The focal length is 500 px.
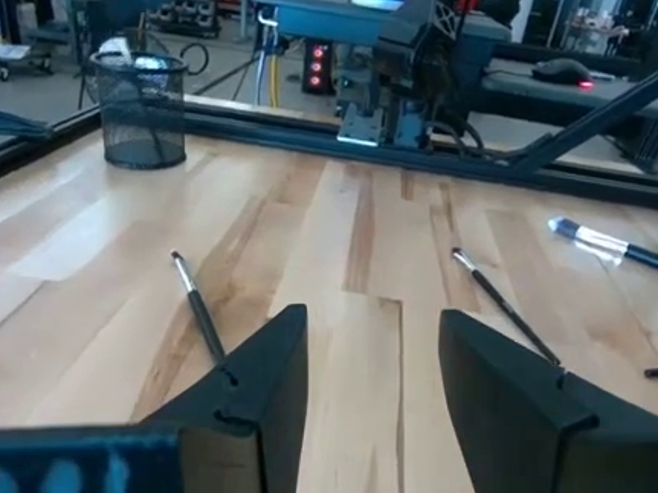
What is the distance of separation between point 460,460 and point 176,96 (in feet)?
1.357

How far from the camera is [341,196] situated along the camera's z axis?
0.493 metres

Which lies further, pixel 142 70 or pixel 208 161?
pixel 208 161

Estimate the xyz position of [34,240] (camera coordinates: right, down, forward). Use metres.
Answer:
(-0.212, -0.004, 0.355)

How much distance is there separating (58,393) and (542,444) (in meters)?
0.241

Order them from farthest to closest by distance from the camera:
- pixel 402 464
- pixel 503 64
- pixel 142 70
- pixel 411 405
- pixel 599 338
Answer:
pixel 503 64
pixel 142 70
pixel 599 338
pixel 411 405
pixel 402 464

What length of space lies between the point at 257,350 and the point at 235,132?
547 millimetres

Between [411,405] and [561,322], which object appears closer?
[411,405]

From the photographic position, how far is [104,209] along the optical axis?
40.7cm

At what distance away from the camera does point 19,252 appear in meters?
0.340

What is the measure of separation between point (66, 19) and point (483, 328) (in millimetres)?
4496

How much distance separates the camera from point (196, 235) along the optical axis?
0.388 meters

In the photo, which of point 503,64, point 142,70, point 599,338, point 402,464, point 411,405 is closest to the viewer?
point 402,464

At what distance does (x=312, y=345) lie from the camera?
11.50 inches

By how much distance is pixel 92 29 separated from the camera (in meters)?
3.470

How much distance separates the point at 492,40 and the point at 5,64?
3.820m

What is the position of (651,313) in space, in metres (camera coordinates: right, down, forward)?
(0.244, 0.051, 0.368)

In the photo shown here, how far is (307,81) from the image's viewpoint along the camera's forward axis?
11.597 feet

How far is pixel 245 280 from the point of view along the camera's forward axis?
0.343 metres

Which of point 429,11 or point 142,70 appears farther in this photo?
point 429,11

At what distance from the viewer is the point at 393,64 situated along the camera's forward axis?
543 millimetres

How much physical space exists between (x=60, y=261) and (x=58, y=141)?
0.741 ft

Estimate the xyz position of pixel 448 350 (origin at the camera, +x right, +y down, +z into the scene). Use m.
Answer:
(0.024, 0.020, 0.097)
